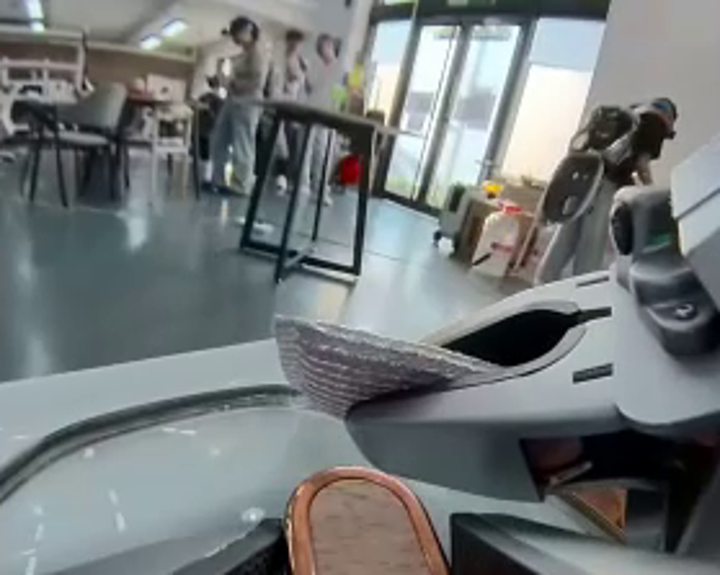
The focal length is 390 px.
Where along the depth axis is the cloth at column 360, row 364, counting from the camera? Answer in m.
approx. 0.137 m
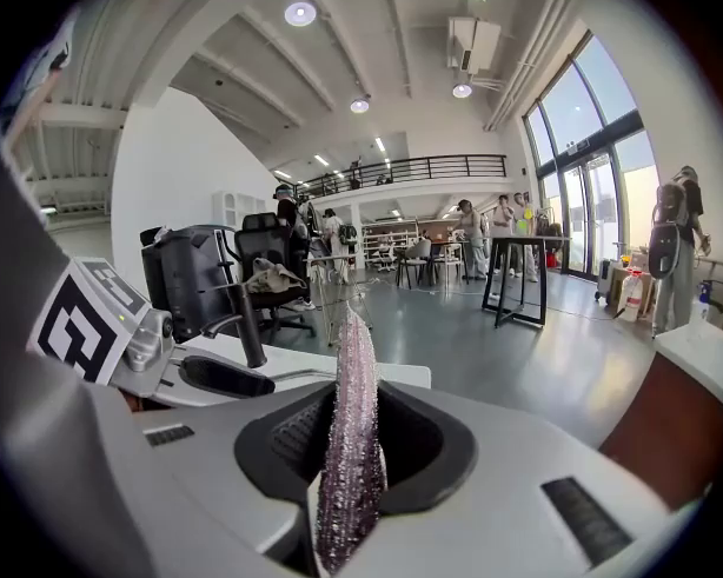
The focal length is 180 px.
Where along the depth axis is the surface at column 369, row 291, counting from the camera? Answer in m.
approx. 2.797 m
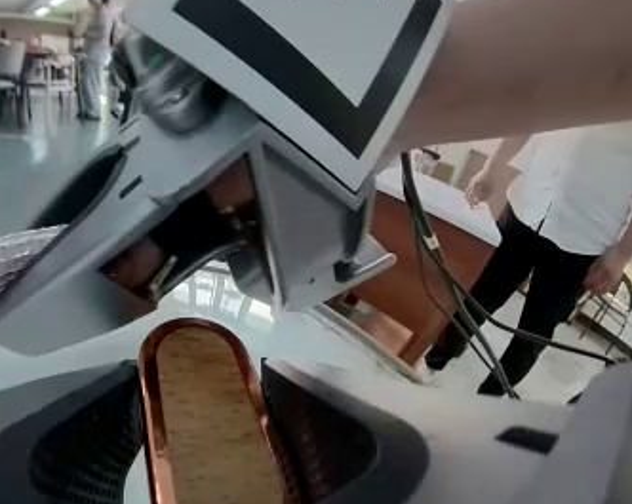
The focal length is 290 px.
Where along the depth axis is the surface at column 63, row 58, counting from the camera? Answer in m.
approx. 1.457 m
